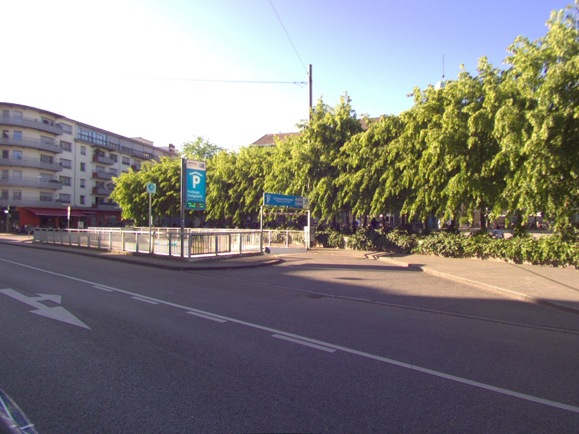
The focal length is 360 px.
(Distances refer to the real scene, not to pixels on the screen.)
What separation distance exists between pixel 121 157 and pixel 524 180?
7304 cm

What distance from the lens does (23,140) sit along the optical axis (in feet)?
172

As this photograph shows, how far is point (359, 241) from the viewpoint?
18.7 m

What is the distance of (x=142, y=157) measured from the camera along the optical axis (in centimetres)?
7707

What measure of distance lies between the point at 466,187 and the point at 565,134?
324cm

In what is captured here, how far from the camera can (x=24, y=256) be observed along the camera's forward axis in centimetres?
1694

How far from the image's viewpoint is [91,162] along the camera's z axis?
63.9 meters

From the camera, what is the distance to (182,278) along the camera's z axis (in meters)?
10.6

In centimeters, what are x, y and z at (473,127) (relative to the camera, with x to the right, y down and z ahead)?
(639, -303, 1261)

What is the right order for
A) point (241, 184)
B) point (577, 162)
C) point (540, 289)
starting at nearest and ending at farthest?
1. point (540, 289)
2. point (577, 162)
3. point (241, 184)

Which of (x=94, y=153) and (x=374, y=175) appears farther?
(x=94, y=153)

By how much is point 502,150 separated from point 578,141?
194cm

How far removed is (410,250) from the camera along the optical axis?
16.6 meters

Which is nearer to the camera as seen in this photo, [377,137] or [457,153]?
[457,153]

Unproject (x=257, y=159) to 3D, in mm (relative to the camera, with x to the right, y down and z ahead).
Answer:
(-2457, -4347, 27847)

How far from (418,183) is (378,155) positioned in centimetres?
265

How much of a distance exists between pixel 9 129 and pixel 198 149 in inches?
1072

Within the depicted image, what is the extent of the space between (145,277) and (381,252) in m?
11.1

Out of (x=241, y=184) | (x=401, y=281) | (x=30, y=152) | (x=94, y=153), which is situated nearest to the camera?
(x=401, y=281)

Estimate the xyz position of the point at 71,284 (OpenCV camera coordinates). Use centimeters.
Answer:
(-550, 165, 903)

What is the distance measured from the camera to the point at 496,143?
43.2ft

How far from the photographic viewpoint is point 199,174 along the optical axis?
49.2 ft

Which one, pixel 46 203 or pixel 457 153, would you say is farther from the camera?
pixel 46 203
